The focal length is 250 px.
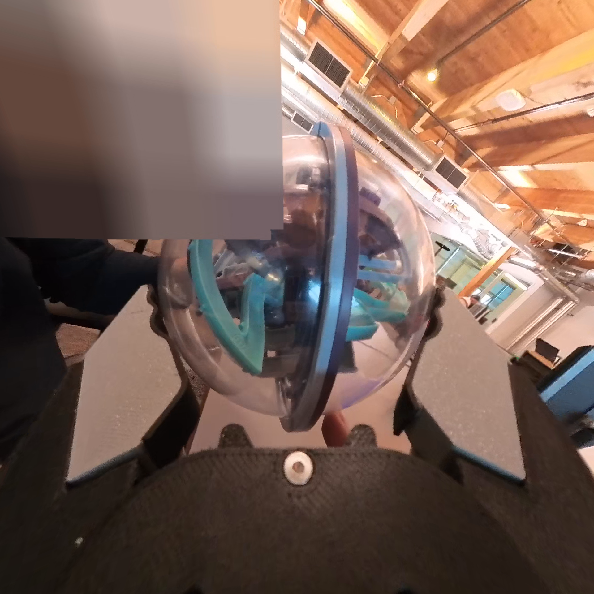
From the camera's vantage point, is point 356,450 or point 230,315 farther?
point 230,315

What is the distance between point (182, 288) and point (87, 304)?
37.2 cm

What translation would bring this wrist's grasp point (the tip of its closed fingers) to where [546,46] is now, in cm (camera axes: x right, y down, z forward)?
(247.7, -247.2, 232.4)

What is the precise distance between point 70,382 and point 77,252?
1.200 feet

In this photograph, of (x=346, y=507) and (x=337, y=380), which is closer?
(x=346, y=507)

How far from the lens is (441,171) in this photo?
14.637ft

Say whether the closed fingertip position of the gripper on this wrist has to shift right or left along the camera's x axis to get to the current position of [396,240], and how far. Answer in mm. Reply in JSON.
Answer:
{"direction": "right", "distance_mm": 45}

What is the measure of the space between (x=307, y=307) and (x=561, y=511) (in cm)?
7.5

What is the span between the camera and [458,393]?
0.069 meters

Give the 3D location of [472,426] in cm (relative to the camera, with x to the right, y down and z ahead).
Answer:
(4.3, 3.2, 6.2)

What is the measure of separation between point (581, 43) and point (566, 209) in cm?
284.2

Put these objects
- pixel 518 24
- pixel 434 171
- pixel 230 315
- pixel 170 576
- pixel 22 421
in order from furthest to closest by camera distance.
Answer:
pixel 434 171 → pixel 518 24 → pixel 22 421 → pixel 230 315 → pixel 170 576

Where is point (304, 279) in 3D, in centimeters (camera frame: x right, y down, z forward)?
(0.3, -0.7, 9.6)

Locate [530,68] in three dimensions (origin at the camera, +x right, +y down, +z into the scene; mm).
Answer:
(2415, -2364, 2575)

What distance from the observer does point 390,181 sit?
120 millimetres

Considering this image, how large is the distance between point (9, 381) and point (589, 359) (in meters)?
1.043

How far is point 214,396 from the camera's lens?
0.380 m

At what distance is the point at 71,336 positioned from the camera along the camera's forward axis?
1.147 metres

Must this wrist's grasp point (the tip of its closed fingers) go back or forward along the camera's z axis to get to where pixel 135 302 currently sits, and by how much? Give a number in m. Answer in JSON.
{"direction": "back", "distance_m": 0.047}

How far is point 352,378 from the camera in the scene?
106 millimetres

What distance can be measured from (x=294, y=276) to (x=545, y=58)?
4.121 meters

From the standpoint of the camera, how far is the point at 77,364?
0.250ft

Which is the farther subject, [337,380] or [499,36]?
[499,36]

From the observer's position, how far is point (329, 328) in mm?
86

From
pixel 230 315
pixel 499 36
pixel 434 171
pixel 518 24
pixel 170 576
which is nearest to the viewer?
pixel 170 576

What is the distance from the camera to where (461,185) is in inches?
181.32

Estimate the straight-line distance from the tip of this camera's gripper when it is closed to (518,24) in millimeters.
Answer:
4126
